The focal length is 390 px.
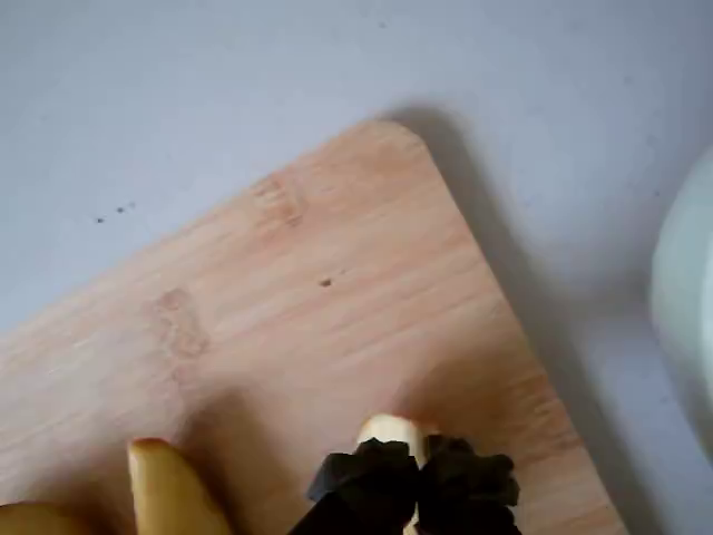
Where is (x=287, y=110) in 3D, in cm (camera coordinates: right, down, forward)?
(-1.3, -6.4, 13.6)

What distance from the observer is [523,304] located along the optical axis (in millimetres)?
124

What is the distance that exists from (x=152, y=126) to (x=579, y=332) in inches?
6.50

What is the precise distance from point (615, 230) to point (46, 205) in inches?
8.07

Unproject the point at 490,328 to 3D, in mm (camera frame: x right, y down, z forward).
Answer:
(51, 11, 119)

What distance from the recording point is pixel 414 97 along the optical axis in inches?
5.05

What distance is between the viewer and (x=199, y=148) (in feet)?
0.467

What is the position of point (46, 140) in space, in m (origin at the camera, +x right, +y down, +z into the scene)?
(-0.112, -0.061, 0.155)

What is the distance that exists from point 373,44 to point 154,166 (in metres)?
0.090

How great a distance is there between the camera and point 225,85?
0.140 m

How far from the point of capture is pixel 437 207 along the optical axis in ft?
0.395

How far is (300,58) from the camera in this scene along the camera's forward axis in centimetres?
13.5

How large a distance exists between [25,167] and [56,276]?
0.047 metres

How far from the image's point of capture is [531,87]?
0.122m

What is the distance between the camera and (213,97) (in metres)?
0.141

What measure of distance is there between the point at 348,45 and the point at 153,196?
0.289ft

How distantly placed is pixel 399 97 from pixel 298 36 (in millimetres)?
42

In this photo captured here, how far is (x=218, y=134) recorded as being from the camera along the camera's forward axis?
14.1 cm
